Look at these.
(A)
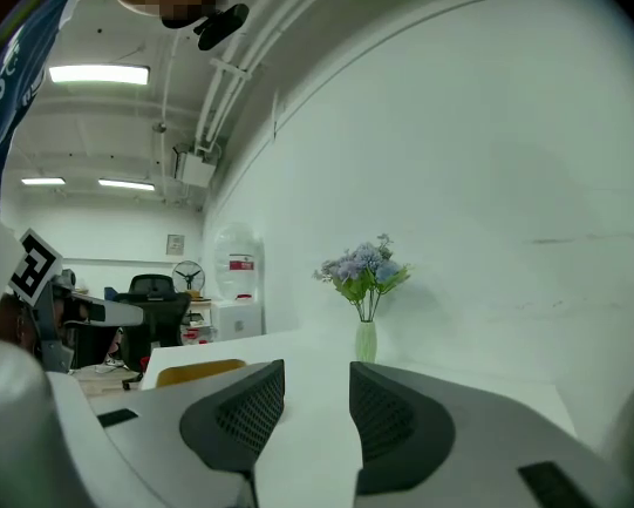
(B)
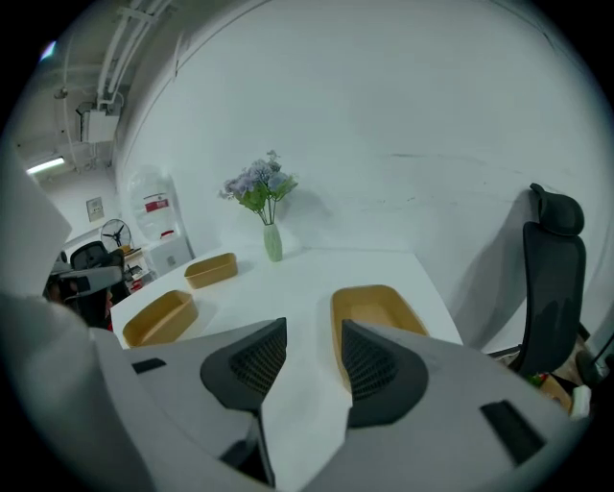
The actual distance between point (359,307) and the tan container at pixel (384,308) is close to 0.046 metres.
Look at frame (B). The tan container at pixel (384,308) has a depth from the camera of 0.237 metres.
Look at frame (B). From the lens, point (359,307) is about 0.250 metres away.
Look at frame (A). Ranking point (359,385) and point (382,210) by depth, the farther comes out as point (382,210).
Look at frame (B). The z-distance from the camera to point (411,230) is 0.412 metres.
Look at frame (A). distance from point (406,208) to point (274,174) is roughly 0.993 metres
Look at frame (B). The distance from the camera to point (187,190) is 0.707 metres.
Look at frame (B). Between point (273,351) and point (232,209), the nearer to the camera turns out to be point (273,351).
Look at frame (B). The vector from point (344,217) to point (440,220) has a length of 0.320 metres.
